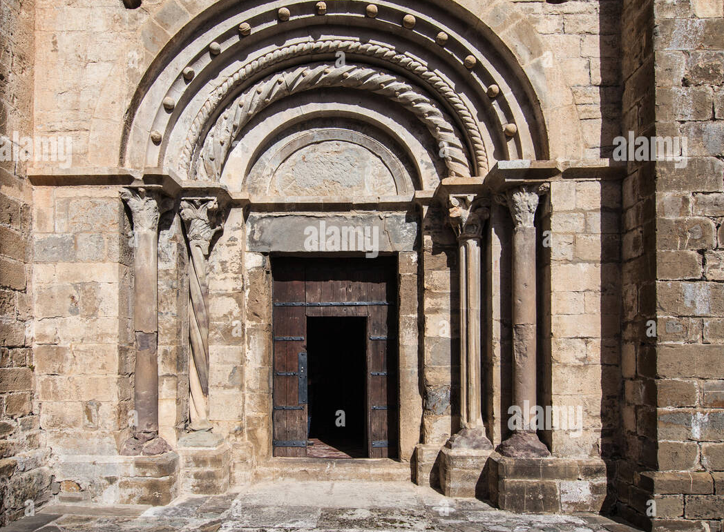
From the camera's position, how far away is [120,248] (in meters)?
5.12

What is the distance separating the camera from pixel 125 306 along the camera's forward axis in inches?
204

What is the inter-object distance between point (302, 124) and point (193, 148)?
1215mm

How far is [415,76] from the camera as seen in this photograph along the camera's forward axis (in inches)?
230

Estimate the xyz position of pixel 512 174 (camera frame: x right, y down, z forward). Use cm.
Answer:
(131, -80, 521)

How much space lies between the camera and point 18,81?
5065 millimetres

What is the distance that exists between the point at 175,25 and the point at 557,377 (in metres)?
4.63

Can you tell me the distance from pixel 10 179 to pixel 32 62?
1186mm

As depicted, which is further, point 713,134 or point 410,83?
point 410,83

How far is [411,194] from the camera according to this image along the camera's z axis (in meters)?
6.01

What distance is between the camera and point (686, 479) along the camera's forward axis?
4.52 metres

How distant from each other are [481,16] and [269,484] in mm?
4802

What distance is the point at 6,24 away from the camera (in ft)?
16.0

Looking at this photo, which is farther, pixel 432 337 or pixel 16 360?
pixel 432 337

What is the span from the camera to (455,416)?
571 cm

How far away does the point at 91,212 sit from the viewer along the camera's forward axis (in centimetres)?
515

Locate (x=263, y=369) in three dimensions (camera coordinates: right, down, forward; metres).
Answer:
(-0.99, 1.04, 5.89)

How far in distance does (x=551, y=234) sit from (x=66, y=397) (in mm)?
4484

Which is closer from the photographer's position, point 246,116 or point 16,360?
point 16,360

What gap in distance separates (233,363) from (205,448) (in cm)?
83

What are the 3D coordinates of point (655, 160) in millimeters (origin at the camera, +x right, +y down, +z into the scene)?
(2294, -825, 4703)
